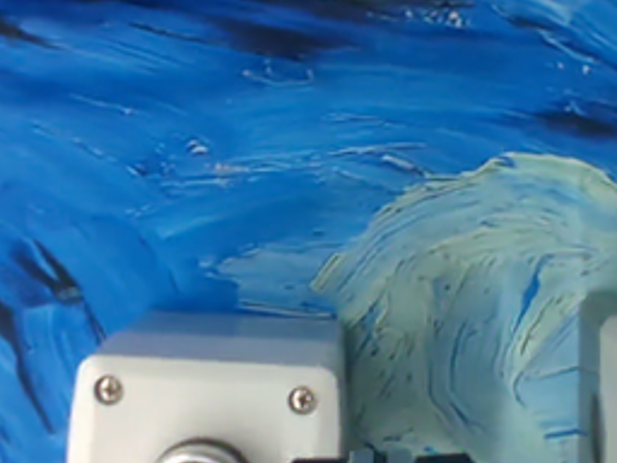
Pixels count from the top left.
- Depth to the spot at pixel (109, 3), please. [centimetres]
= 36.4
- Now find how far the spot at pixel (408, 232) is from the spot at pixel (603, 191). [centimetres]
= 6.7
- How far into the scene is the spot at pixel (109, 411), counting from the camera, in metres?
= 0.304
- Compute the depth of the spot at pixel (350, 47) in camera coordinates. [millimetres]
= 359
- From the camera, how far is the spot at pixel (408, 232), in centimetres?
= 36.6
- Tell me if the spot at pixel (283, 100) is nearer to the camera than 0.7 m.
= yes
